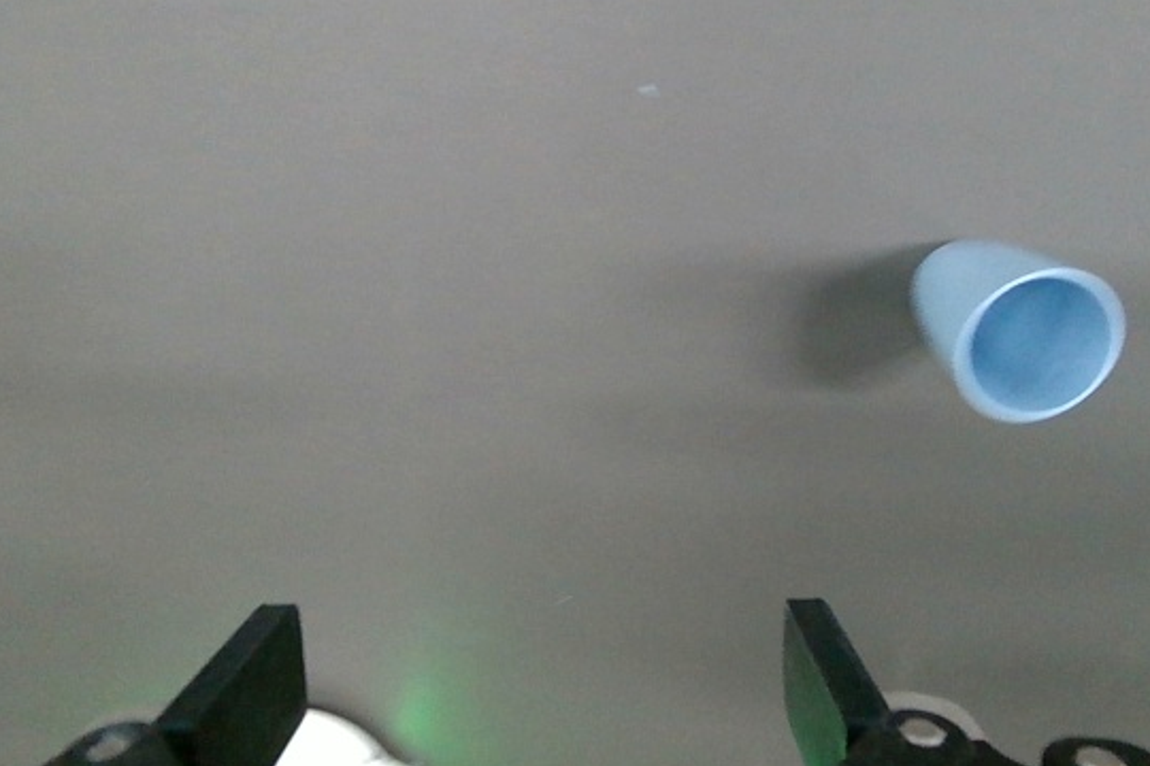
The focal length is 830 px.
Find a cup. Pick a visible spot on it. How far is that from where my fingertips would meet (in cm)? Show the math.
Where the fingertips would meet: at (546, 655), depth ~ 16.4 cm
Cup: at (1025, 328), depth ~ 46.2 cm
Ahead = object depth - fingertip depth = 46.2 - 16.4 = 29.8 cm
Right of the fingertips ~ 25.1 cm
Down from the fingertips ~ -7.0 cm
Distance = sqrt(ahead**2 + right**2 + down**2) = sqrt(29.8**2 + 25.1**2 + (-7.0)**2) = 39.6 cm
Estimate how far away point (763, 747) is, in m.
0.62
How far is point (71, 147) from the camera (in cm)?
46.8
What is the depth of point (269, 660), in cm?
13.6
